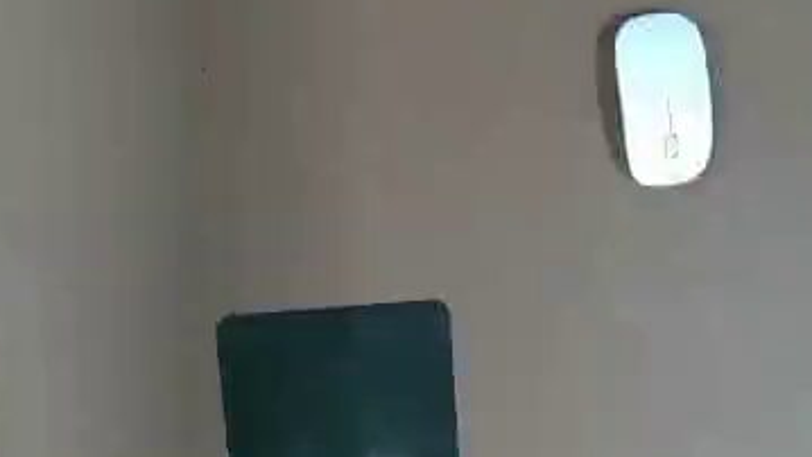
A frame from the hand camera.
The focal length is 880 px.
Give an estimate of the overall length of the white mouse @ <661, 62>.
1. 0.028 meters 2. 0.057 meters 3. 0.228 meters 4. 0.114 meters
=> 4.
need width of the white mouse @ <661, 62>
1. 0.038 meters 2. 0.059 meters
=> 2.
Distance of the white mouse @ <661, 62> from the lens?
1. 0.570 meters 2. 0.314 meters 3. 1.883 meters 4. 1.036 meters
=> 1.
